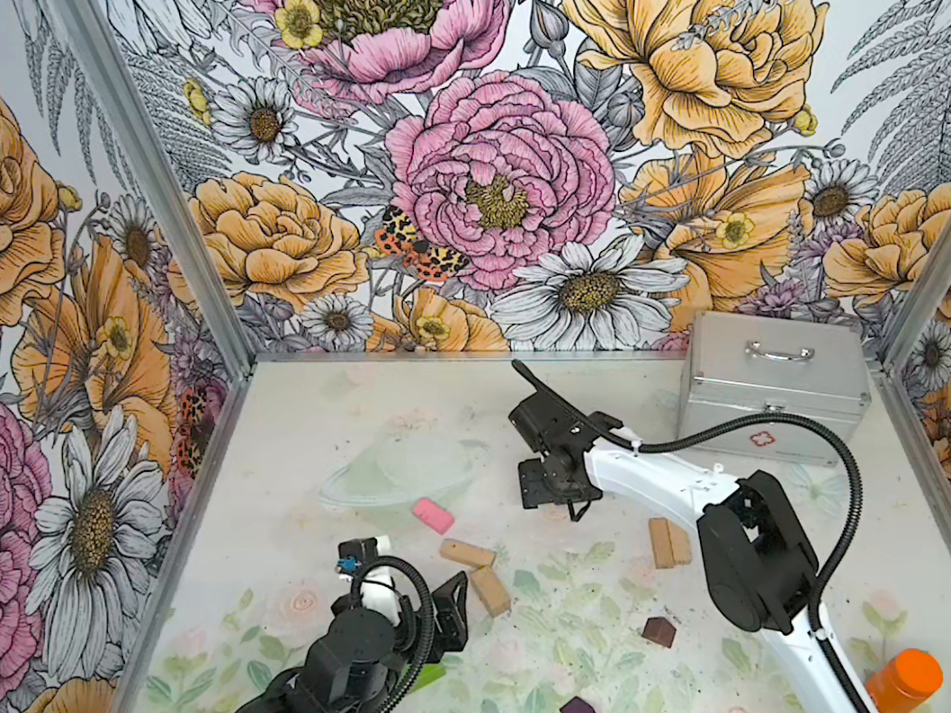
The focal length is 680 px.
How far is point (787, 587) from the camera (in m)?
0.63
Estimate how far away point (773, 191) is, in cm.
102.8
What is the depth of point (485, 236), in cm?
108.1
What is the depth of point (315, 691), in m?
0.57
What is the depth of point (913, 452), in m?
1.13
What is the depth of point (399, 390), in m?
1.22
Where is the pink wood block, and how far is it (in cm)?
(438, 518), 101.4 cm
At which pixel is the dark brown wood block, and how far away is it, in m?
(658, 629), 0.898 m
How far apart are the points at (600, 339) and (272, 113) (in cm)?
63.6
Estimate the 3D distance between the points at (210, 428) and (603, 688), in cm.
80.0
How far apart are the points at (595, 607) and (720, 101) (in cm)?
71.0
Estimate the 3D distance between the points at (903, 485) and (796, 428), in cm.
57.0
